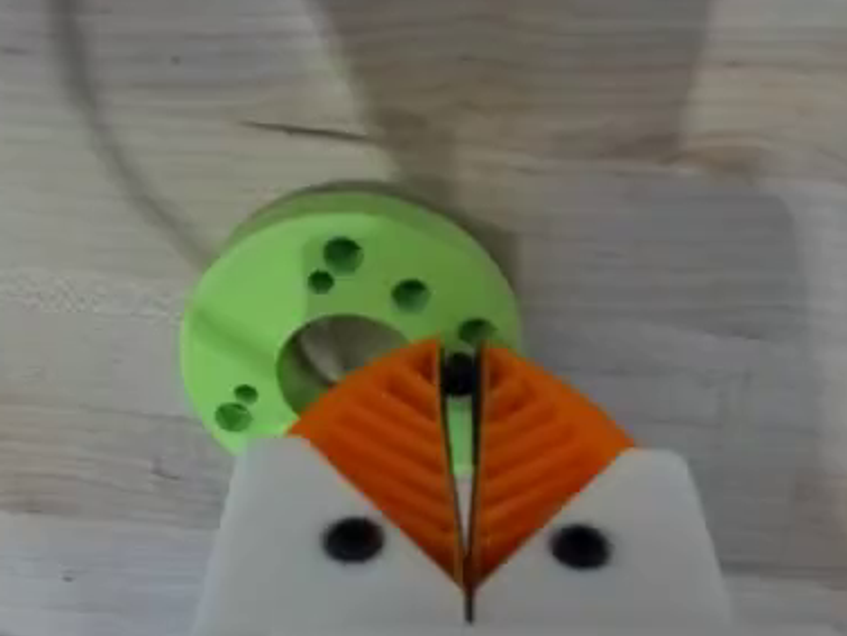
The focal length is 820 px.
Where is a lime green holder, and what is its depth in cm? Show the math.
Position in the image: (342, 252)
Endpoints: (180, 354), (480, 245)
Size in the image = √((480 − 180)² + (354 − 245)²) = 319 px
True size ≈ 8.3 cm
Distance from the camera = focal length × true size / size in the image = 820 × 8.3 / 319 = 21.3 cm
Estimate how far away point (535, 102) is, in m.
0.195
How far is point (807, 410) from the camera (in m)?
0.239
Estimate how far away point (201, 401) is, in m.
0.223
